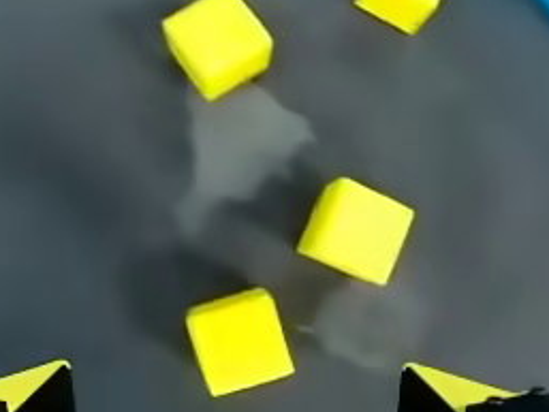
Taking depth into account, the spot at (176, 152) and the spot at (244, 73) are 43 millimeters apart.
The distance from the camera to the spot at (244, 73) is 178 millimeters.
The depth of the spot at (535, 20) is 215 millimeters.
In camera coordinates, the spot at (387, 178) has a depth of 194 millimeters.
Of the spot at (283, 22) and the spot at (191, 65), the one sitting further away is the spot at (283, 22).
